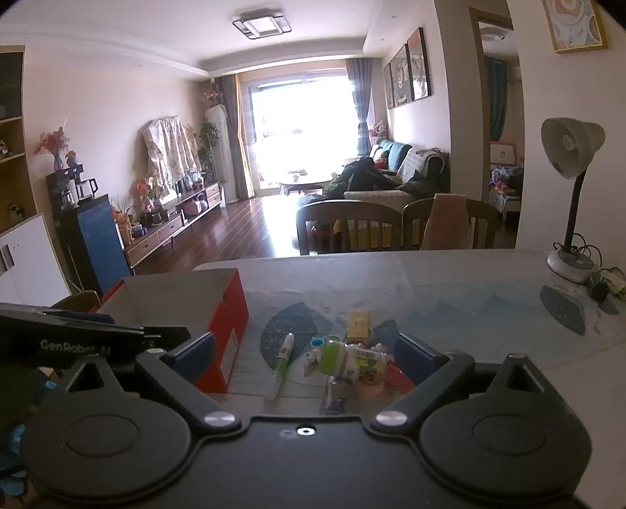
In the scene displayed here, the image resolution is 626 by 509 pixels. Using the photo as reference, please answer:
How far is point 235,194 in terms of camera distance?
5.056 meters

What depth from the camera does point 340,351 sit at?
354 millimetres

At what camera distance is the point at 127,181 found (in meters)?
2.753

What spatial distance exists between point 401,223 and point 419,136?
216.0 centimetres

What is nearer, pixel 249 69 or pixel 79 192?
pixel 79 192

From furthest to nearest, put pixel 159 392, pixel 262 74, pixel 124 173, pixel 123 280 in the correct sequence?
pixel 262 74 → pixel 124 173 → pixel 123 280 → pixel 159 392

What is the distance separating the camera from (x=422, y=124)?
253.4 cm

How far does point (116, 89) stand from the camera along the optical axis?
230.0 cm

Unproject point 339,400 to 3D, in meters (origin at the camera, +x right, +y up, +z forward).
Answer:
(0.043, -0.179, 0.370)

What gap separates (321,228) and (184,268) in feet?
4.654

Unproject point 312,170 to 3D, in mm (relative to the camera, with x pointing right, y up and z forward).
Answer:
(83, 1574, 4476)

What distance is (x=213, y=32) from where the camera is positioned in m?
2.670

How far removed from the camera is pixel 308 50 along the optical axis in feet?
11.899

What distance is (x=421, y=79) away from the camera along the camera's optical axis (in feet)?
7.218

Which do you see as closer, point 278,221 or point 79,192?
point 79,192

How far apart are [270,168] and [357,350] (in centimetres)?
511.5

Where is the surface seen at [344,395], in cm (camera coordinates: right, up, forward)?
(5.1, -17.3, 37.3)

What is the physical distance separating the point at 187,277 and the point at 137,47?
146.06 inches

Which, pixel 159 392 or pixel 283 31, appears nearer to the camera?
pixel 159 392

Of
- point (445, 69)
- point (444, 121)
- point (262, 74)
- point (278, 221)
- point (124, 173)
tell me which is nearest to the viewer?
point (445, 69)

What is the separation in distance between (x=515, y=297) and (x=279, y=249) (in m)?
2.541

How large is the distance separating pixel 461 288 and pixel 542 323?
212mm

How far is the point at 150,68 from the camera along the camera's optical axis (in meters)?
2.773
